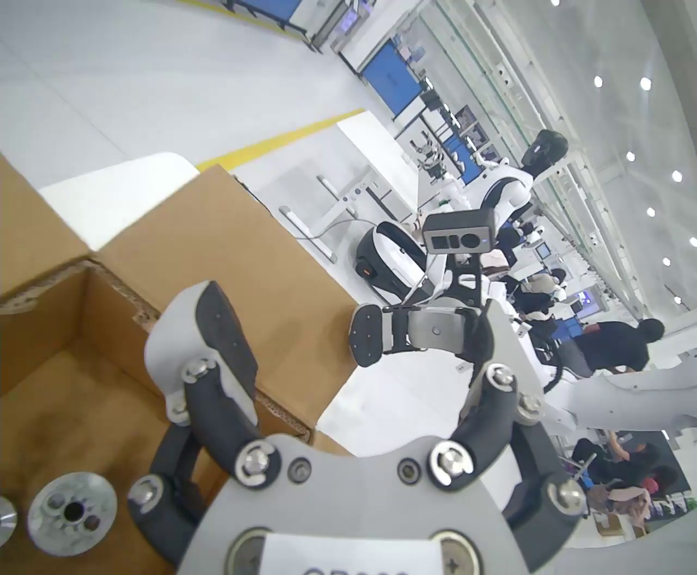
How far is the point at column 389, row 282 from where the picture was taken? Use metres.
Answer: 1.856 metres
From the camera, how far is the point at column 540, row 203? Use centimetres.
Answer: 542.1 centimetres
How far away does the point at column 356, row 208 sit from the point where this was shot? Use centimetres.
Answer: 248.7 centimetres
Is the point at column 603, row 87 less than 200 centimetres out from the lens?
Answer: no
